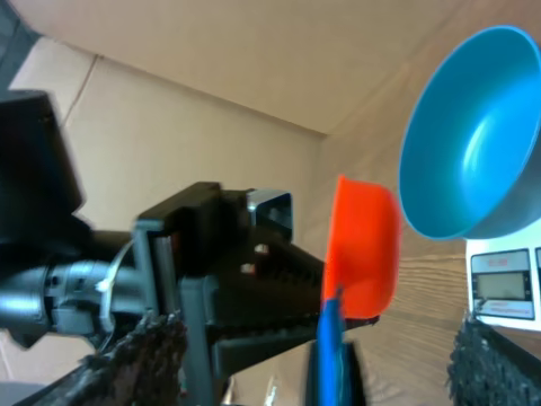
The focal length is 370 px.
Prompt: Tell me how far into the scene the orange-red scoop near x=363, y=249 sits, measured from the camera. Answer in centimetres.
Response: 13.7

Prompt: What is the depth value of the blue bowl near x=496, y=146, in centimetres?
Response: 33.3

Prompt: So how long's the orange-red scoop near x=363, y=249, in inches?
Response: 2.1

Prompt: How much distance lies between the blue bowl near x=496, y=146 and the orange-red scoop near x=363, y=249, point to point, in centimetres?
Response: 25.2

